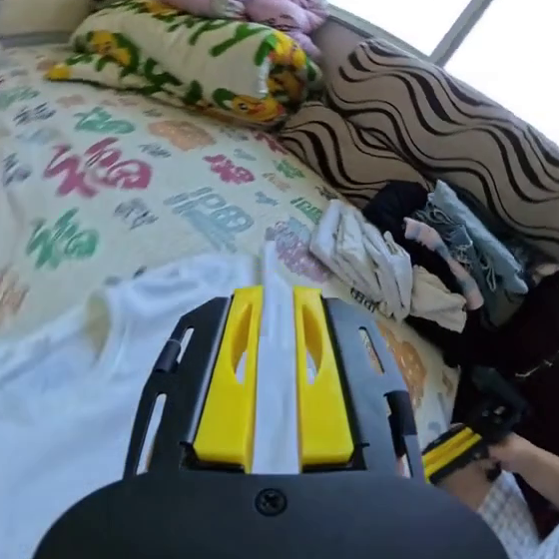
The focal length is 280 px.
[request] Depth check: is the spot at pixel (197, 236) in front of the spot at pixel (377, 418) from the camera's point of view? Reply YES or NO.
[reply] NO
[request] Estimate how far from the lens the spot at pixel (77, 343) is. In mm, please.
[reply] The spot at pixel (77, 343) has a depth from the camera of 285 mm.
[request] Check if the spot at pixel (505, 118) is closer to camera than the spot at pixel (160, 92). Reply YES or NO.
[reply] YES
